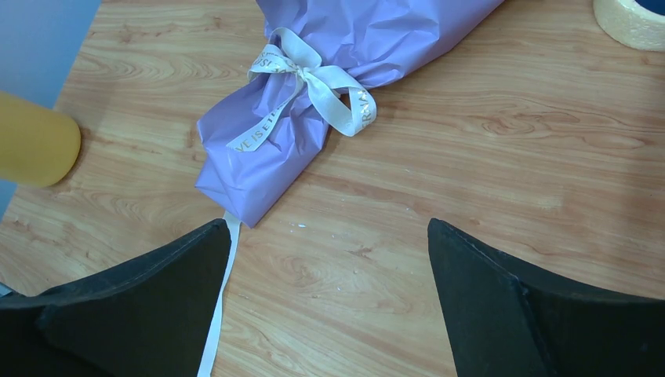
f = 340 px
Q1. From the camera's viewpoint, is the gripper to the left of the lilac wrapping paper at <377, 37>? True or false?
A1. true

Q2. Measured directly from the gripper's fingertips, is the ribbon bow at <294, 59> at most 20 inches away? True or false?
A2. true

